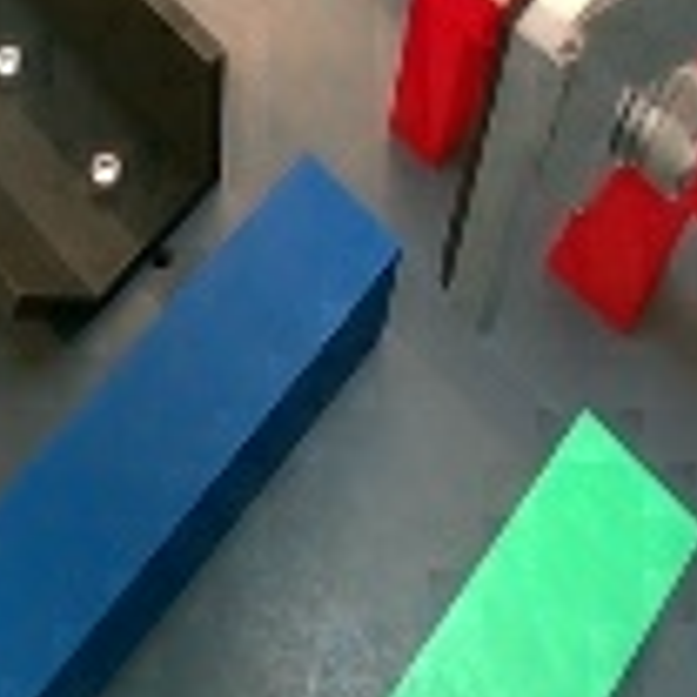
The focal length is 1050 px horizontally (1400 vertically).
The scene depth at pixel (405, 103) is 35 cm.
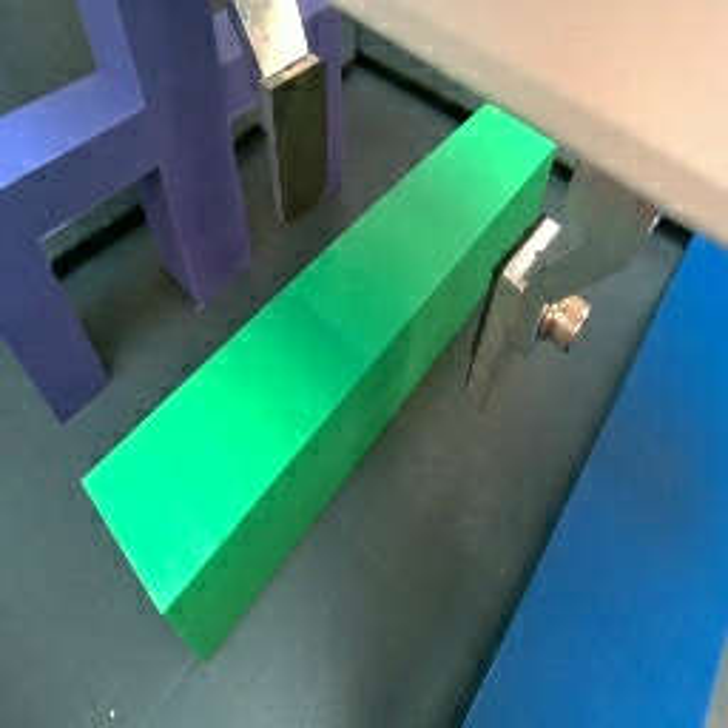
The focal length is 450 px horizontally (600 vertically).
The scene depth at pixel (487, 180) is 18 cm.
